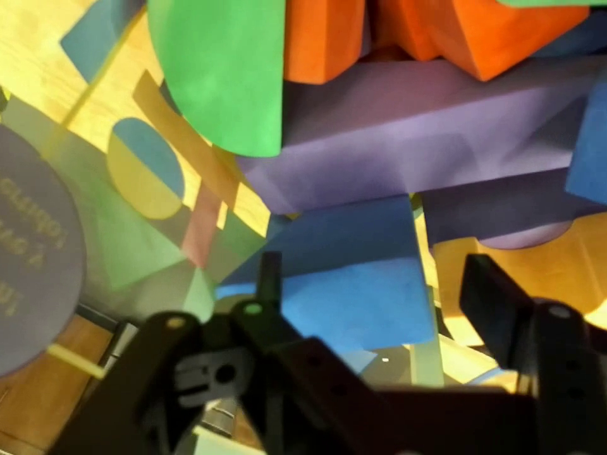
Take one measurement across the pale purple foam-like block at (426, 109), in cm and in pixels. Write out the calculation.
Physical size ≈ 4.7 cm
Endpoints: (418, 62), (440, 187)
Size in pixels = √((440 − 418)² + (187 − 62)²) = 127 px
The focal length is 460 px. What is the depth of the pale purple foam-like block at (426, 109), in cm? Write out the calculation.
Distance from the camera = focal length × physical size / size in pixels = 460 × 4.7 / 127 = 17.0 cm
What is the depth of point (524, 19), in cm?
13.7
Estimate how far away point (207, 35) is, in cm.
15.0
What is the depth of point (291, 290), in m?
0.159
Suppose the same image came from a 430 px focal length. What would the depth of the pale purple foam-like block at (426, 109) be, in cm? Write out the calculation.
Distance from the camera = focal length × physical size / size in pixels = 430 × 4.7 / 127 = 15.9 cm
